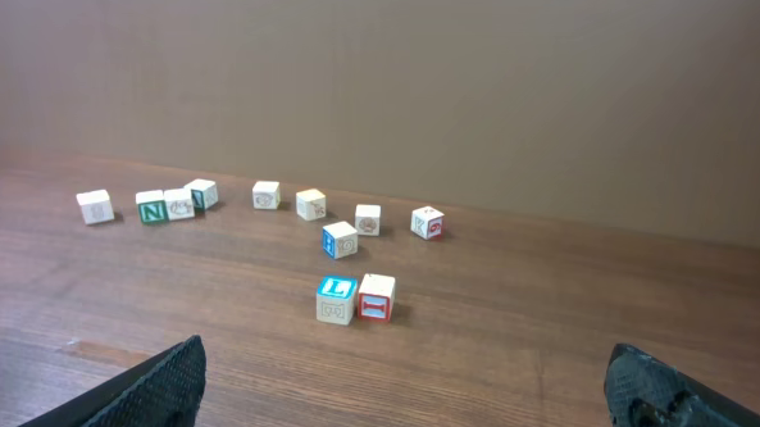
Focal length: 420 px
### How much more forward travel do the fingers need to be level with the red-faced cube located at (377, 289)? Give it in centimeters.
24.5

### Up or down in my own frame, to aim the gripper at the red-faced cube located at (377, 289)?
down

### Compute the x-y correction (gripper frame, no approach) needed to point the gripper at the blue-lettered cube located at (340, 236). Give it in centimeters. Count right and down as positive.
[-7.6, 14.8]

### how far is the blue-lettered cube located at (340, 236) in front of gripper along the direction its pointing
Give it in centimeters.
34.0

